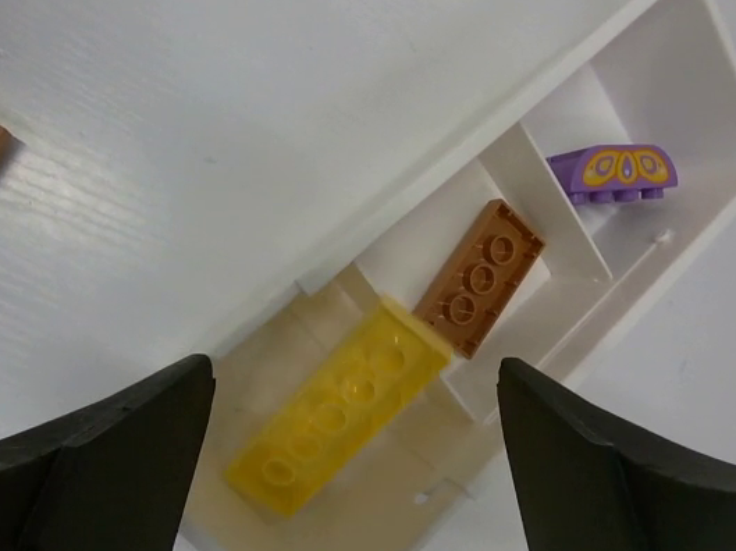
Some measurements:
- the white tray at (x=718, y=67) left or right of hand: Right.
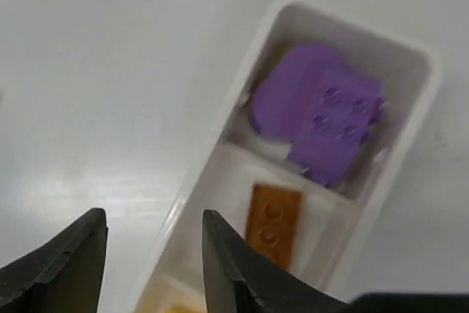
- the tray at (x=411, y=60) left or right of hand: Right.
